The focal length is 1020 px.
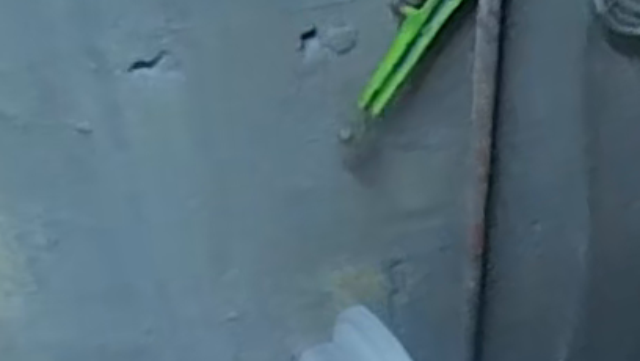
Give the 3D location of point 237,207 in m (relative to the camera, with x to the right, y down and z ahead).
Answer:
(-0.077, 0.026, 0.974)

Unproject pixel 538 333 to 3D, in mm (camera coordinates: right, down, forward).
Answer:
(252, 176, 1167)

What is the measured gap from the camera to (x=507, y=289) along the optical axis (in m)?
1.160

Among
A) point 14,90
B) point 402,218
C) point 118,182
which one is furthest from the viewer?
point 402,218

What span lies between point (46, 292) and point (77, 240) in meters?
0.065

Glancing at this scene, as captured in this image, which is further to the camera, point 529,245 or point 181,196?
point 529,245

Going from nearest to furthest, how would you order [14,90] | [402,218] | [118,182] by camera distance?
[14,90]
[118,182]
[402,218]

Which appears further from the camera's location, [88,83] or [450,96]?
[450,96]

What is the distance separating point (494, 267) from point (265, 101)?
1.278 ft

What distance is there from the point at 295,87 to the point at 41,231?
0.844 feet

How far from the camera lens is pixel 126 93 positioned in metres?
0.847

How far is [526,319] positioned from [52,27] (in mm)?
646

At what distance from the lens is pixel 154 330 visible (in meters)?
1.040

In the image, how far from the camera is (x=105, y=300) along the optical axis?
1.002 metres

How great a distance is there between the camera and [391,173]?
984 mm

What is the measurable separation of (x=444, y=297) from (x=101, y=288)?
0.363 metres

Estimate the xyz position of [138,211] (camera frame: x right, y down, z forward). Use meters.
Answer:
(-0.163, 0.027, 0.941)

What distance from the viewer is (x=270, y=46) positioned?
2.832 feet

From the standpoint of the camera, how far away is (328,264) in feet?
3.458

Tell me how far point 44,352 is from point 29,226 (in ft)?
0.531

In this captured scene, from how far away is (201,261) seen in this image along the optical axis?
3.286 feet

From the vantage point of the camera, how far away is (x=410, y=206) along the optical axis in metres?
1.014
